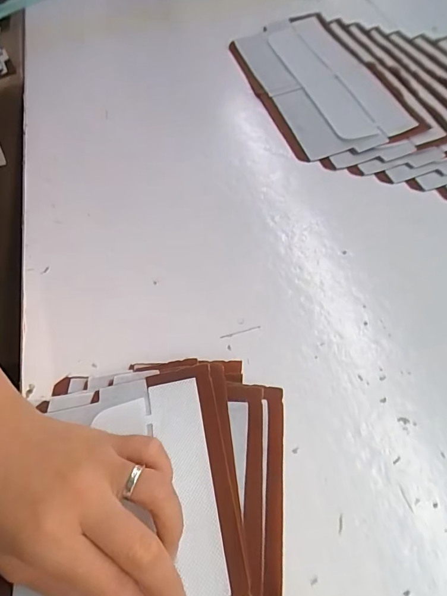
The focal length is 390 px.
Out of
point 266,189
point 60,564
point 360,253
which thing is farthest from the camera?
point 266,189

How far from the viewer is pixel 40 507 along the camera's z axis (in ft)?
0.564

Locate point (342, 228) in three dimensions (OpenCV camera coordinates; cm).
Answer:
(9.8, -5.7, 32.2)

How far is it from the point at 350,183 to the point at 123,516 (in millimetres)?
307

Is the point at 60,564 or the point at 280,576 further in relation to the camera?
the point at 280,576

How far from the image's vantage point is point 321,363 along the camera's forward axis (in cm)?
26.7

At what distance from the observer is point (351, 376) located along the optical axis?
0.857 feet

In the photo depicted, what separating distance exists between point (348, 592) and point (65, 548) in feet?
0.470

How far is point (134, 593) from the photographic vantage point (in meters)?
0.169

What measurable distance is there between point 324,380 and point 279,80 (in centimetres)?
34.1

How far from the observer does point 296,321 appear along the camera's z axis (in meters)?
0.284

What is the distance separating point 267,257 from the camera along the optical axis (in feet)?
1.027

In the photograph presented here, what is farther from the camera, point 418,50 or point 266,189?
point 418,50

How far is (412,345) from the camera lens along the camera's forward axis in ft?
0.881

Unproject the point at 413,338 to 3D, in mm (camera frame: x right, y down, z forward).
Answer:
(131, 28, 271)

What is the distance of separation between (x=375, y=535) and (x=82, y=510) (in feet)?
0.509

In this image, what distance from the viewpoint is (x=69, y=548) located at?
0.165 meters

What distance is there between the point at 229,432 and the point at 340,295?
0.129m

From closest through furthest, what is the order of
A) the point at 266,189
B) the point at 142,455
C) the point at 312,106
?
the point at 142,455 → the point at 266,189 → the point at 312,106

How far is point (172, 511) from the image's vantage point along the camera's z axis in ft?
0.612

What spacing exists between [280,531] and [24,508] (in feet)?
0.430

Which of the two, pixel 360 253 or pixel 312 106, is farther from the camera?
pixel 312 106

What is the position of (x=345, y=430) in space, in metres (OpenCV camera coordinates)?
(0.075, 0.082, 0.243)
